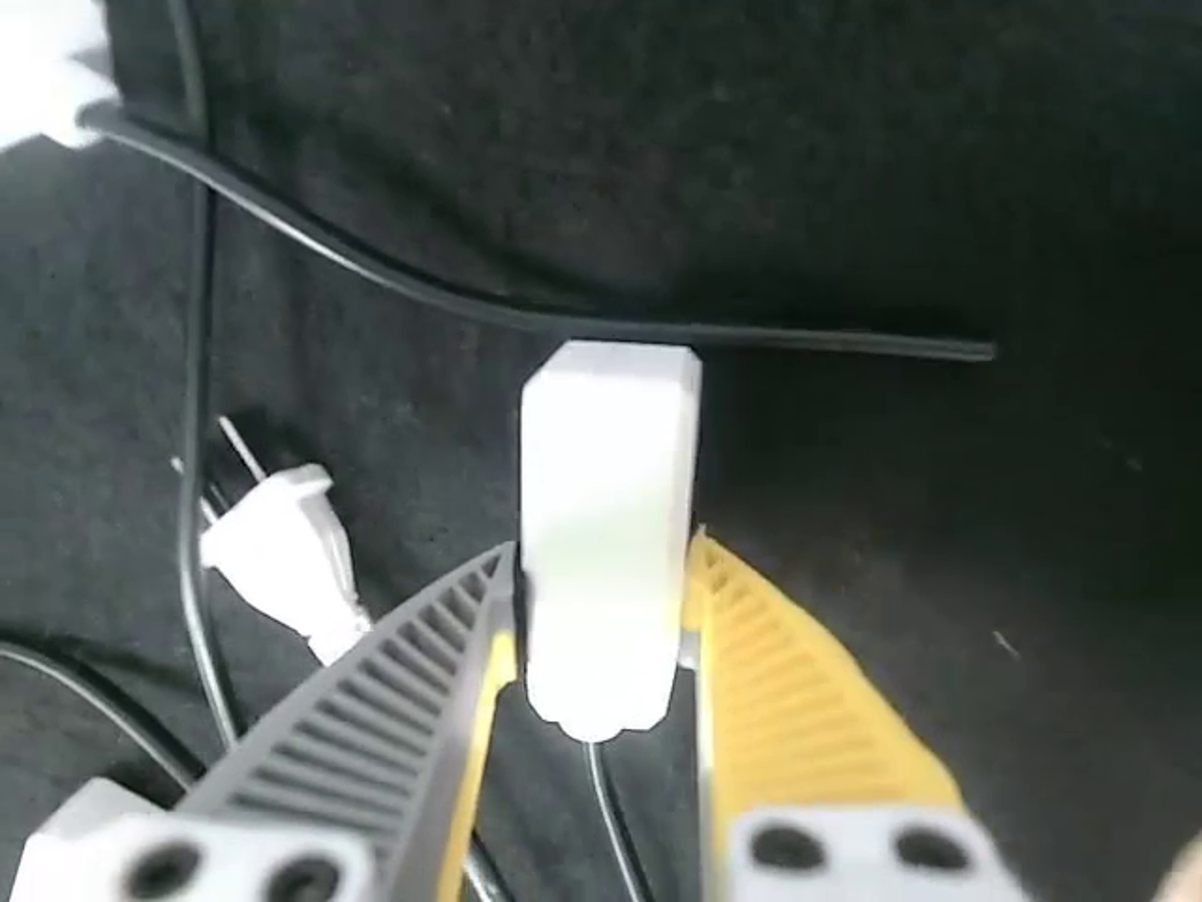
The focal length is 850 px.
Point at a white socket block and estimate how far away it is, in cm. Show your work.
Pixel: (605, 472)
Edge pixels: (588, 741), (614, 343)
Size in the image = sqrt((614 - 588)^2 + (741 - 343)^2) = 399 px
Real size ≈ 5.6 cm
Depth = focal length * real size / size in the image = 850 * 5.6 / 399 = 11.9 cm
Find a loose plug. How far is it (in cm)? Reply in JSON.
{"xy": [282, 545], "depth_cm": 14.4}
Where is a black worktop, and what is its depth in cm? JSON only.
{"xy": [977, 170], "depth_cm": 11.5}
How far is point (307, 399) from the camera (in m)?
0.150
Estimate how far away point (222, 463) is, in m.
0.158
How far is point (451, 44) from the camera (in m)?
0.128
